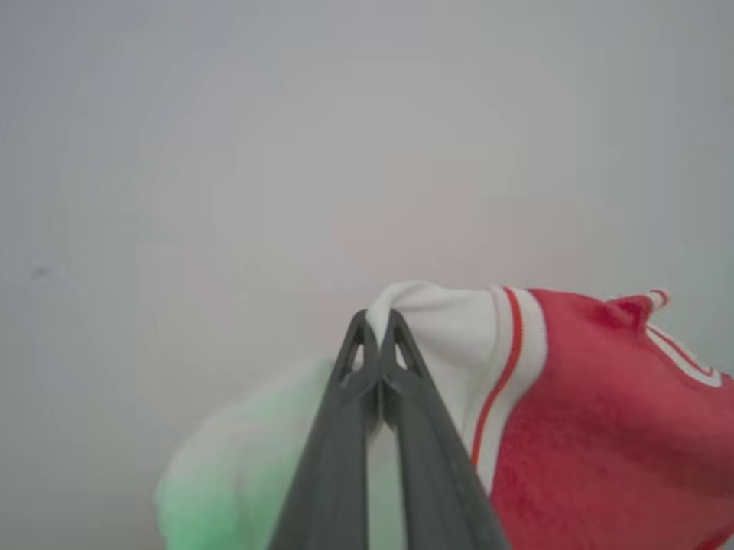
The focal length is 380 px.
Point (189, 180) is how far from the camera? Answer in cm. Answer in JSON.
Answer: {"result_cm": 23.3}
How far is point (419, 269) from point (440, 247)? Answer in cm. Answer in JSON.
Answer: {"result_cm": 2.4}
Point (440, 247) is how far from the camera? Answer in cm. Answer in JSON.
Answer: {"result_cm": 28.3}
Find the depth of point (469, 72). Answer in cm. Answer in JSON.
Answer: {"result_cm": 25.8}
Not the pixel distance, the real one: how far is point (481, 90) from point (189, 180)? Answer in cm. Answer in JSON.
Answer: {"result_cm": 20.6}
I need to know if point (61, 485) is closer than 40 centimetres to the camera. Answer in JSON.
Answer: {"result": true}
